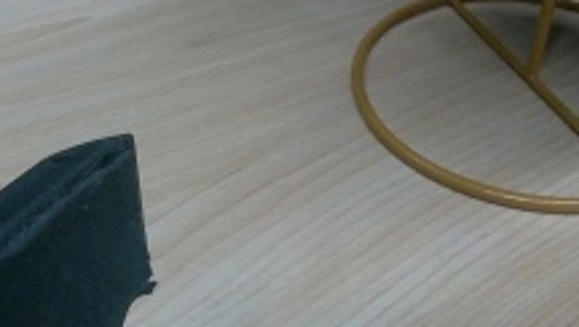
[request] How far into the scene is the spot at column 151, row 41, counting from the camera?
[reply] 0.297 metres
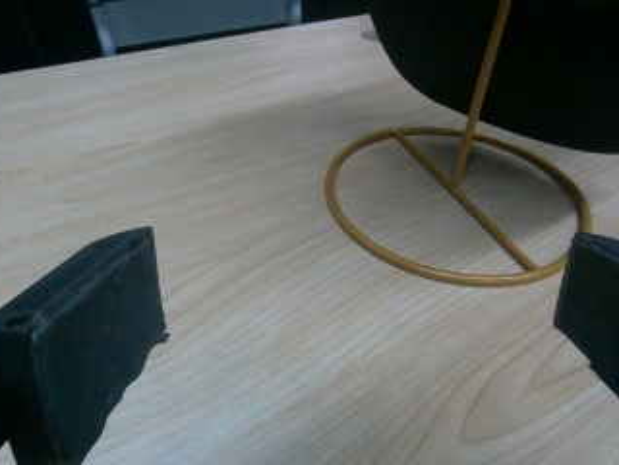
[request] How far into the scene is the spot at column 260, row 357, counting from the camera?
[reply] 0.177 metres
